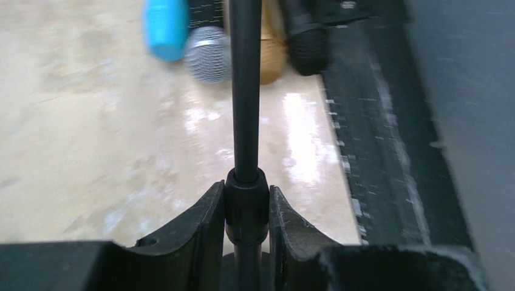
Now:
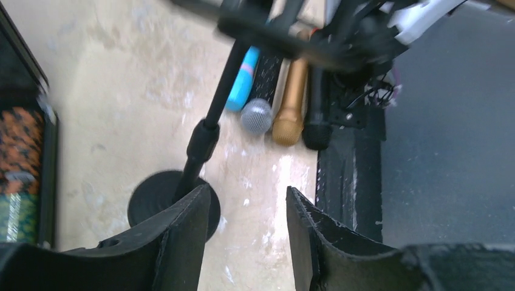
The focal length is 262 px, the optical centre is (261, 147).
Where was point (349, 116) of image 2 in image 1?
[347, 3]
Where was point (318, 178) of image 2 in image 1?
[333, 112]
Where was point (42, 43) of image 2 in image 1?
out of view
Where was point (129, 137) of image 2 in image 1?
[44, 153]
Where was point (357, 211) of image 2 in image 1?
[403, 139]
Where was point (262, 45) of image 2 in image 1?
moved
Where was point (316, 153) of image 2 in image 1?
[317, 77]
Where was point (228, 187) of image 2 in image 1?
[208, 171]
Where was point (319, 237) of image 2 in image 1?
on the gripper
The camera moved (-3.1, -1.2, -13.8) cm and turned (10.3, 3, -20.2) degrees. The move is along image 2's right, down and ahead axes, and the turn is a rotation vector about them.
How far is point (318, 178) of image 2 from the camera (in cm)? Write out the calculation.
Match in image 1: (333, 112)
Lens distortion: small
With the camera's turn undone = (333, 112) rotated by (-10.3, -3, 20.2) degrees = (318, 183)
Disparity in y = 183 - 178 = 5 px, too small to triangulate
Depth ≈ 42.5 cm
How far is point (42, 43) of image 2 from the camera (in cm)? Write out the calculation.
Match in image 1: out of view, so can't triangulate
Depth ≈ 40.8 cm
